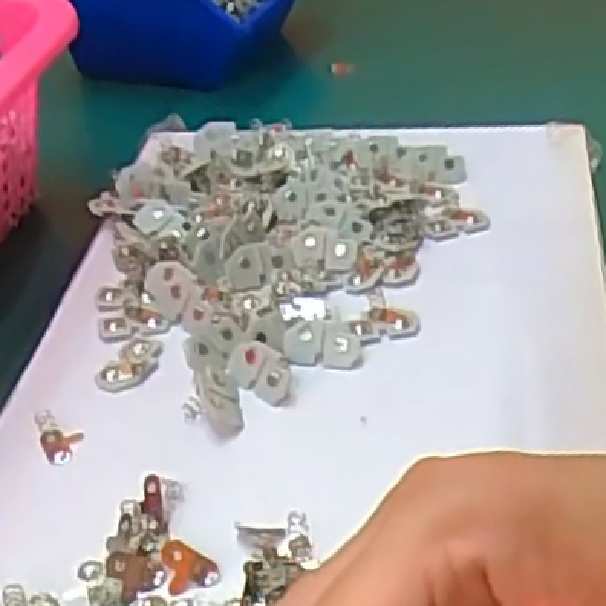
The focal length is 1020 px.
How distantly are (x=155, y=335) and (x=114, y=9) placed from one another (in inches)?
10.22

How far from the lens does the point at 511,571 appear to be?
17.4cm

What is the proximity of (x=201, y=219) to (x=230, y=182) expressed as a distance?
3.7 cm

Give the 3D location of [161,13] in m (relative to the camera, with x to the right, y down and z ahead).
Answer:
(-0.076, -0.155, 0.554)

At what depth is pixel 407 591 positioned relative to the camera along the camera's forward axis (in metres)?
0.17

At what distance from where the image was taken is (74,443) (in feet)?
1.10

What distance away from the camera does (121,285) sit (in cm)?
39.5

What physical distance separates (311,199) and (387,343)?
0.283 ft

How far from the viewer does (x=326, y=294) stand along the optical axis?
0.38 m

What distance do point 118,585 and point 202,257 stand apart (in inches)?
5.90

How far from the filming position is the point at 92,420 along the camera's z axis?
0.34 metres

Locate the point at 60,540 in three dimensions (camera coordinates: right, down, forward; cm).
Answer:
(-7.3, 7.1, 30.5)

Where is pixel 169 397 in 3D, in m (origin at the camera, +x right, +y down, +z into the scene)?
(-0.045, 0.032, 0.345)

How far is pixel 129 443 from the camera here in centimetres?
33.3

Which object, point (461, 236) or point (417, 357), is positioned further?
point (461, 236)

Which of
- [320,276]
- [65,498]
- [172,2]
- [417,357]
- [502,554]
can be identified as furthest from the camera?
[172,2]

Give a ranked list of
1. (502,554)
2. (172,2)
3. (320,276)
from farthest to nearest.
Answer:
(172,2)
(320,276)
(502,554)

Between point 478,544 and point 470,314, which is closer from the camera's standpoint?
point 478,544

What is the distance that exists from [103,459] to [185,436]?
2.7cm

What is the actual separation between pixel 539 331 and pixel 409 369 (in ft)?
0.17

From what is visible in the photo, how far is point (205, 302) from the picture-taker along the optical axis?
0.37 metres

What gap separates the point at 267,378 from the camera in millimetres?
341

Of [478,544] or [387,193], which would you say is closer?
[478,544]
